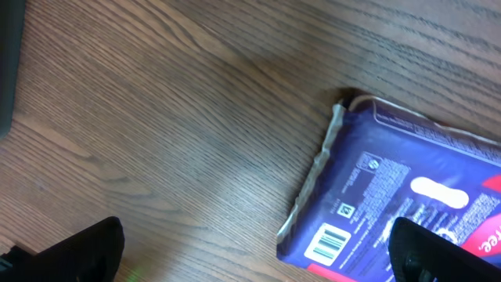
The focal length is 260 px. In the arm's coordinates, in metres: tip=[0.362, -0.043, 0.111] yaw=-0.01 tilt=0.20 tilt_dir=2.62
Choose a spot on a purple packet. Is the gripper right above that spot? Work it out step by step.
Purple packet: pixel (401, 165)
Where the gripper would land: (276, 133)
Offset right in the image ~ 0.072 m
Offset up in the image ~ 0.006 m (as if seen from straight overhead; perspective puts the point's pixel below the landing spot)
Image right, in the arm's axes = (cos(yaw), sin(yaw)) = (cos(-0.01), sin(-0.01)) = (1.000, -0.010)
Image up, in the arm's axes = (-sin(yaw), cos(yaw)) = (0.010, 1.000)
Move = offset right * image right + offset up * image up = 0.072 * (1.000, -0.010) + 0.006 * (0.010, 1.000) = (0.072, 0.005) m
Target = tip + move = (0.362, -0.043) + (0.072, 0.005) = (0.434, -0.038) m
Length of the move = sqrt(0.072**2 + 0.005**2) = 0.072 m
Lined up (within 0.02 m)? 0.072 >= 0.02, so no
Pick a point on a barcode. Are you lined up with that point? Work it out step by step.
Barcode: pixel (331, 238)
Where the gripper would land: (276, 133)
Offset right in the image ~ 0.042 m
Offset up in the image ~ -0.050 m
Image right, in the arm's axes = (cos(yaw), sin(yaw)) = (cos(-0.01), sin(-0.01)) = (1.000, -0.010)
Image up, in the arm's axes = (-sin(yaw), cos(yaw)) = (0.010, 1.000)
Move = offset right * image right + offset up * image up = 0.042 * (1.000, -0.010) + (-0.050) * (0.010, 1.000) = (0.042, -0.050) m
Target = tip + move = (0.362, -0.043) + (0.042, -0.050) = (0.404, -0.093) m
Length of the move = sqrt(0.042**2 + (-0.050)**2) = 0.065 m
Lined up (within 0.02 m)? 0.065 >= 0.02, so no
